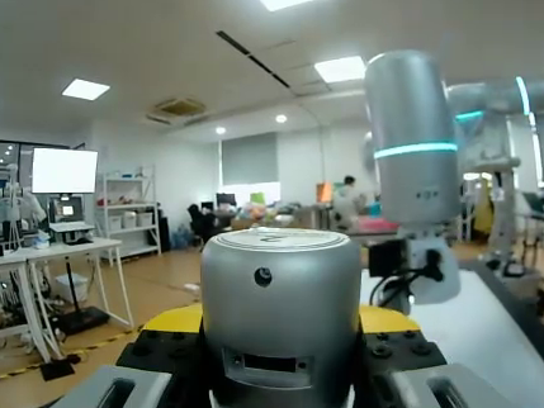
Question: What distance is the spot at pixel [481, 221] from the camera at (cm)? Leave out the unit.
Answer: 326.5

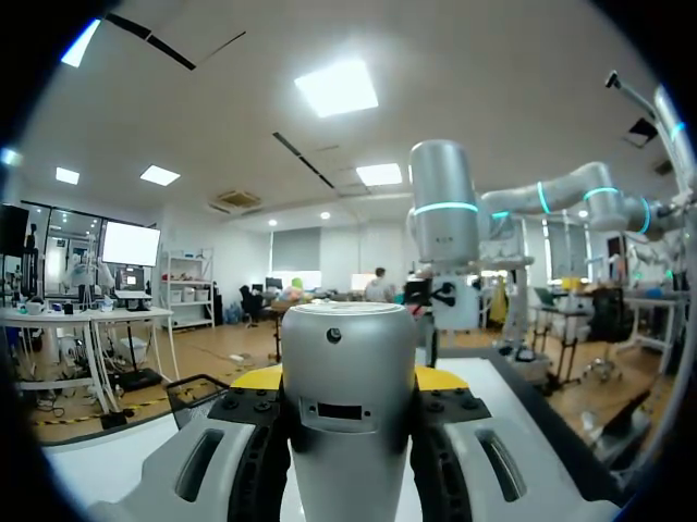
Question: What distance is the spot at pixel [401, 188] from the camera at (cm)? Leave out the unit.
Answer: 382.0

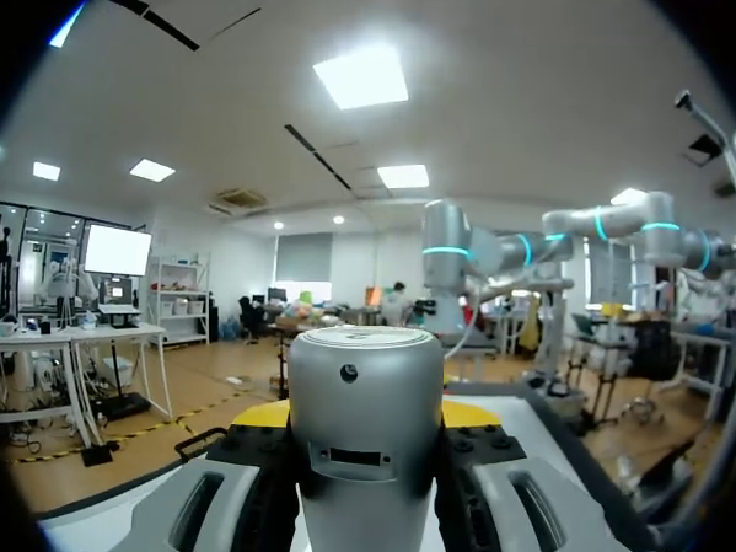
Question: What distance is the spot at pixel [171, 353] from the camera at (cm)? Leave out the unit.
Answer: 307.6

